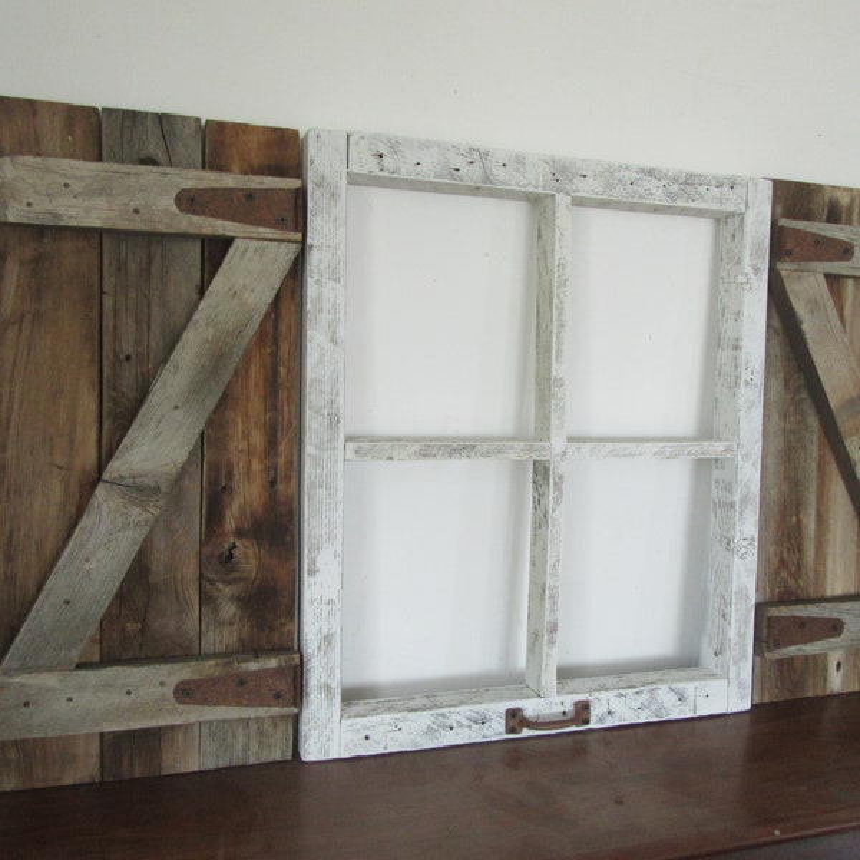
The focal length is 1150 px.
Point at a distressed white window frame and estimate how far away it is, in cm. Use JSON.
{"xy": [545, 449], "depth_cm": 137.0}
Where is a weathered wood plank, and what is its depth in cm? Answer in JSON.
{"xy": [125, 384], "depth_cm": 126.4}
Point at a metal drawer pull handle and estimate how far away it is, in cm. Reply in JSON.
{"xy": [546, 724], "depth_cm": 138.0}
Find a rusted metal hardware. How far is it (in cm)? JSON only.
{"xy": [242, 690], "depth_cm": 129.1}
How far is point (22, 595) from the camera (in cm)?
124.8
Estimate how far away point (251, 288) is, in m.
1.270
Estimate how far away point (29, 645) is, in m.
1.238
